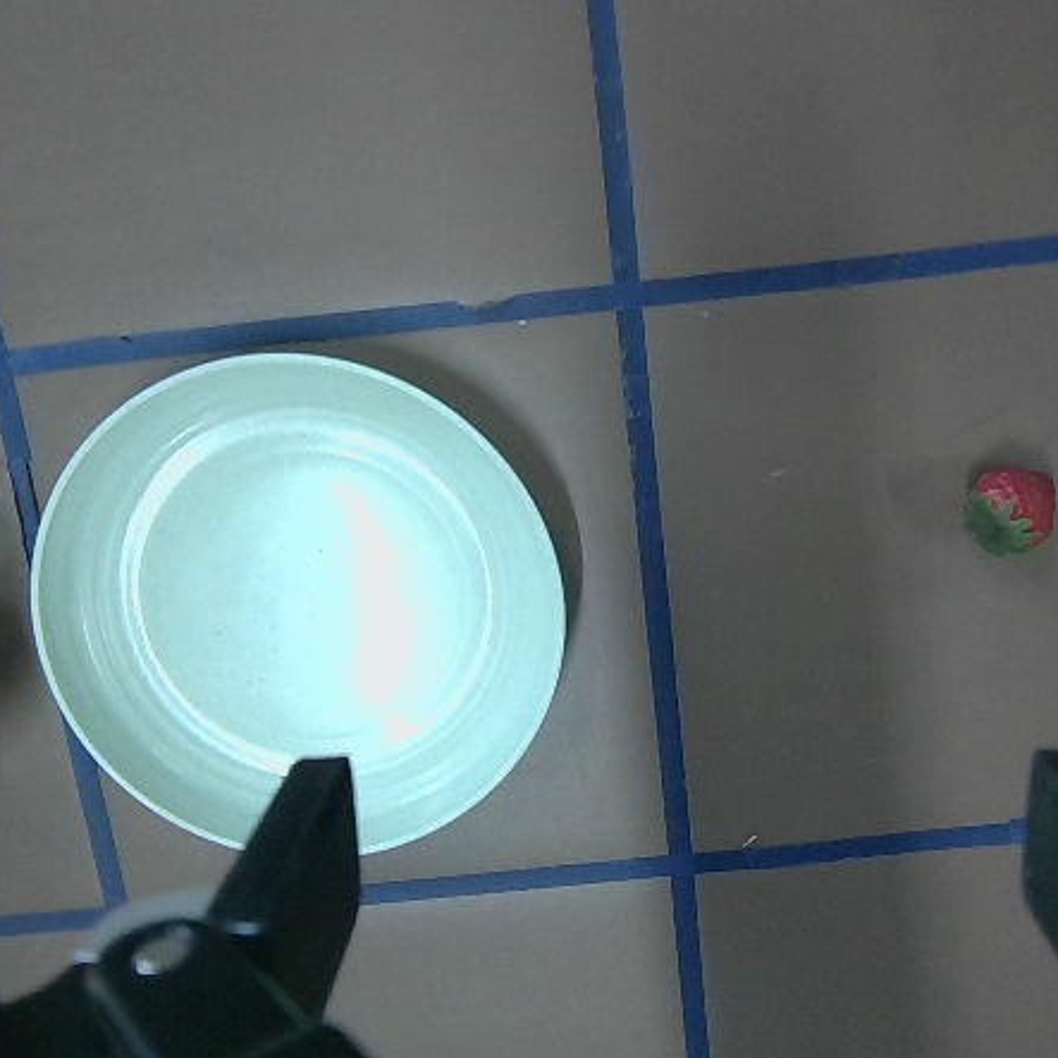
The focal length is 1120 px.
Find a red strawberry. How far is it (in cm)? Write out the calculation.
Pixel: (1011, 505)
Edge pixels: (966, 512), (1054, 512)
Size in the image = 1054 - 966 = 88 px
True size ~ 3.1 cm
Distance = focal length * true size / size in the image = 1120 * 3.1 / 88 = 39.5 cm
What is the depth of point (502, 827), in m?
0.46
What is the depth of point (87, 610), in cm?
42.7
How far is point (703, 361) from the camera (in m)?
0.42
